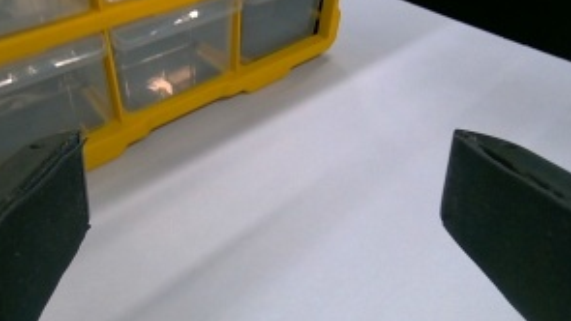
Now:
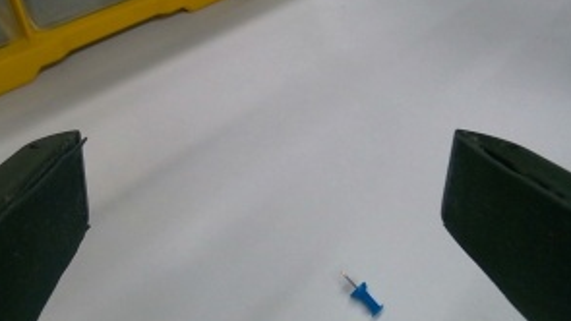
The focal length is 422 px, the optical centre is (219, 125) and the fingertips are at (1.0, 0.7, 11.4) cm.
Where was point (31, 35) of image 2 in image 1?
[123, 118]
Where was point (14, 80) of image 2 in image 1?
[105, 156]
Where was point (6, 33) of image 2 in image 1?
[102, 117]
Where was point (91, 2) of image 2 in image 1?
[172, 90]
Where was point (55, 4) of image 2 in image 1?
[143, 94]
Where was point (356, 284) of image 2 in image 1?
out of view
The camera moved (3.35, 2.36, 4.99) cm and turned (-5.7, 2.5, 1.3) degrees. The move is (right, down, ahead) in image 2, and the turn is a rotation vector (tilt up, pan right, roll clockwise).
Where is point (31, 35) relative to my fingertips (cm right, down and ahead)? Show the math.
In image 1: (123, 118)
Lens distortion: small
Without the rotation = (123, 118) rotated by (5.7, -2.5, -1.3) degrees = (102, 78)
Disparity in x = 102 - 31 = 71 px
Pixels from centre = 102 - 219 = -117 px
Depth = (focal length * move right - pixels from centre * move ahead) / disparity = (422 * 3.35 - (-117) * 4.99) / 71 = (1413.7 - (-583.83)) / 71 = 1997.53 / 71 = 28.1 cm
Right of the camera = (x - centre x) * depth / focal length = (31 - 219) * 28.1 / 422 = -12.5 cm
Down from the camera = (y - centre y) * depth / focal length = (35 - 125) * 28.1 / 422 = -6.0 cm
Offset = (right, down, depth) - fingertips = (-12.5, -6.0, 28.1) - (1.0, 0.7, 11.4) = (-13.5, -6.7, 16.7) cm
Is that point where the fingertips would close? no
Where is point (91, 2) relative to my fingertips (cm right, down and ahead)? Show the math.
In image 1: (172, 90)
Lens distortion: small
Without the rotation = (172, 90) rotated by (5.7, -2.5, -1.3) degrees = (151, 48)
Disparity in x = 151 - 91 = 60 px
Pixels from centre = 151 - 219 = -68 px
Depth = (focal length * move right - pixels from centre * move ahead) / disparity = (422 * 3.35 - (-68) * 4.99) / 60 = (1413.7 - (-339.32)) / 60 = 1753.02 / 60 = 29.2 cm
Right of the camera = (x - centre x) * depth / focal length = (91 - 219) * 29.2 / 422 = -8.9 cm
Down from the camera = (y - centre y) * depth / focal length = (2 - 125) * 29.2 / 422 = -8.5 cm
Offset = (right, down, depth) - fingertips = (-8.9, -8.5, 29.2) - (1.0, 0.7, 11.4) = (-9.9, -9.2, 17.8) cm
Is that point where the fingertips would close? no
